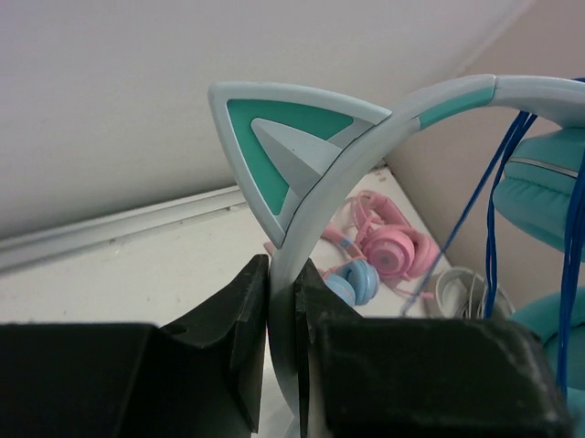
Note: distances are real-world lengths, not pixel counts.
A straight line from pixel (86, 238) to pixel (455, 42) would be 0.761 meters long.
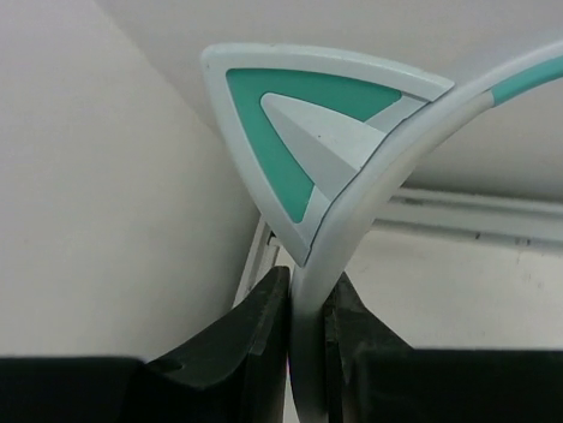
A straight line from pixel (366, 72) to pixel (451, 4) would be 0.253 meters long.
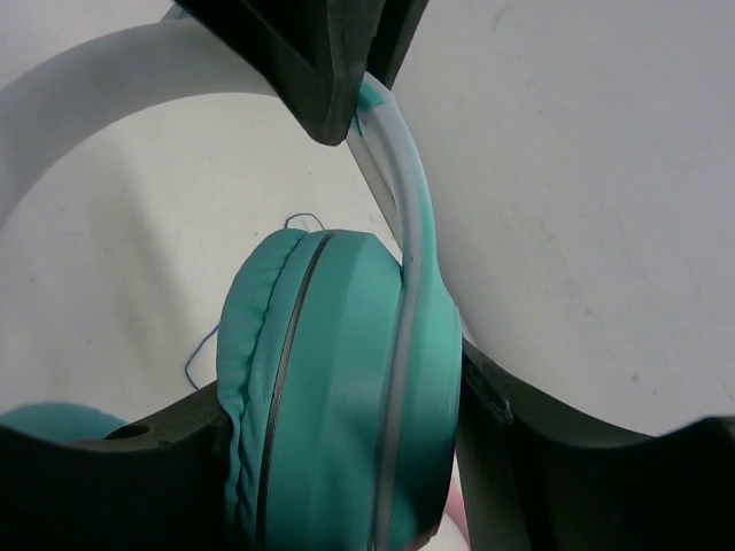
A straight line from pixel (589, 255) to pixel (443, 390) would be 0.416 meters long.
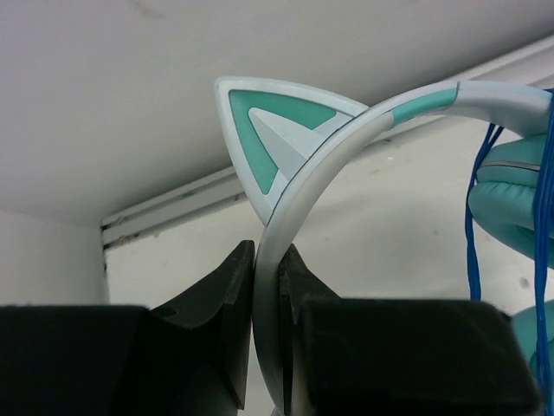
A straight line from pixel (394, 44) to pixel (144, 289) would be 0.408 meters long.
